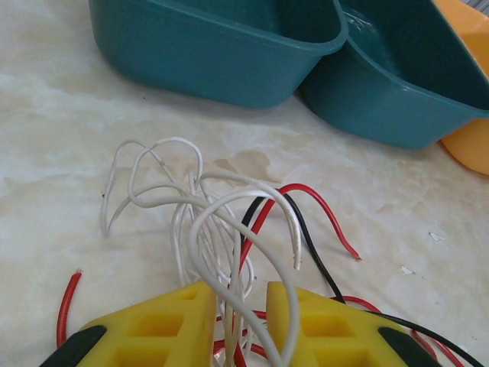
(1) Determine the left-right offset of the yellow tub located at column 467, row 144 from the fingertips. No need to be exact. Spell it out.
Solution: right by twenty-two centimetres
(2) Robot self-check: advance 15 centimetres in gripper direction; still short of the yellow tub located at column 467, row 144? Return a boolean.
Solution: true
